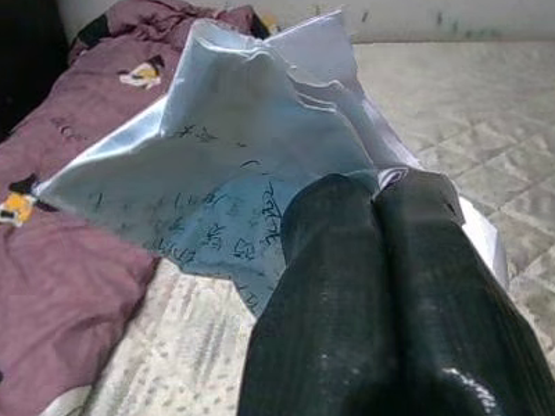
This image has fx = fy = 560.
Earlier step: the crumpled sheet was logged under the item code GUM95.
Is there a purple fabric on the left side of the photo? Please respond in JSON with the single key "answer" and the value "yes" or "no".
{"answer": "yes"}
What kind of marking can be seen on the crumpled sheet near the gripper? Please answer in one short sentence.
The sheet bears dark handwritten characters.
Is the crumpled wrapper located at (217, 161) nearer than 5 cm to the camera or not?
No.
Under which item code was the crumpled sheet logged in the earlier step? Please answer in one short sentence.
The crumpled sheet was logged under the item code GUM95.
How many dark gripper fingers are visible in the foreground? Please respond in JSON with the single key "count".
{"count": 2}
